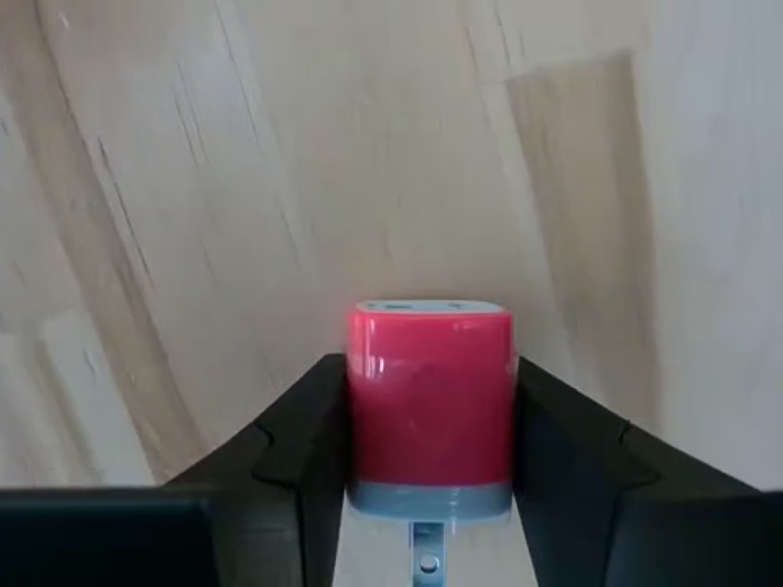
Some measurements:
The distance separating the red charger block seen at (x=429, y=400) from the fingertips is 2.6 cm.
